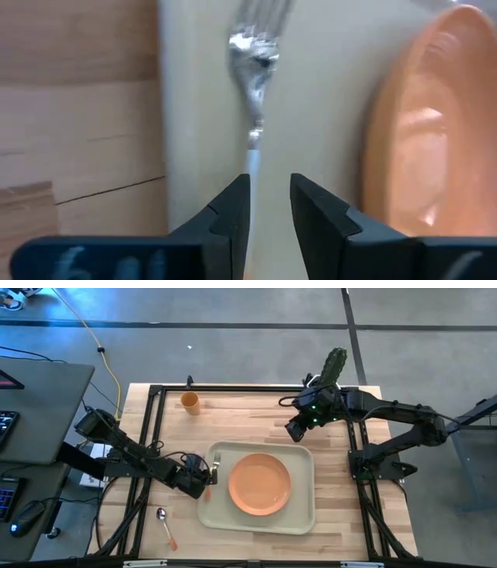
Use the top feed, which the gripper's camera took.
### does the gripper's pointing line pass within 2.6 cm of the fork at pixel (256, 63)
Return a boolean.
false

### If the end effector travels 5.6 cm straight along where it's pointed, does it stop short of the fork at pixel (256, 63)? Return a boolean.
false

